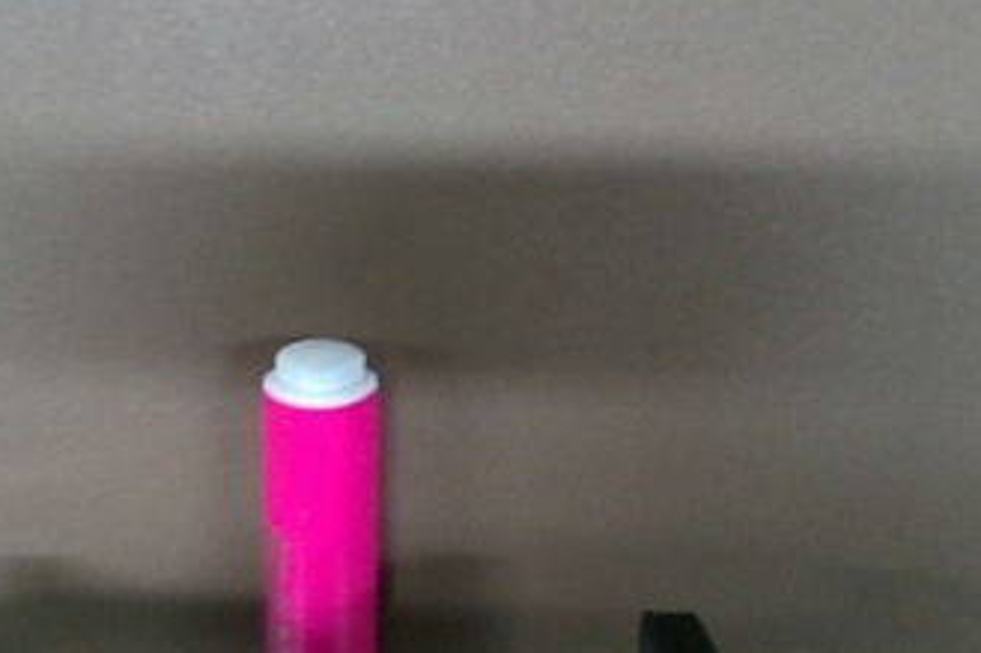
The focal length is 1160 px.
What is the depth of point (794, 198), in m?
0.155
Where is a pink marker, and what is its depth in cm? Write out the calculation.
Position in the image: (317, 395)
Endpoints: (269, 621), (377, 621)
Size in pixels = 377 - 269 = 108 px
True size: about 1.5 cm
Depth = focal length * true size / size in pixels = 1160 * 1.5 / 108 = 16.1 cm
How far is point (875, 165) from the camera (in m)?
0.155
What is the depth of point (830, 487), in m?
0.162
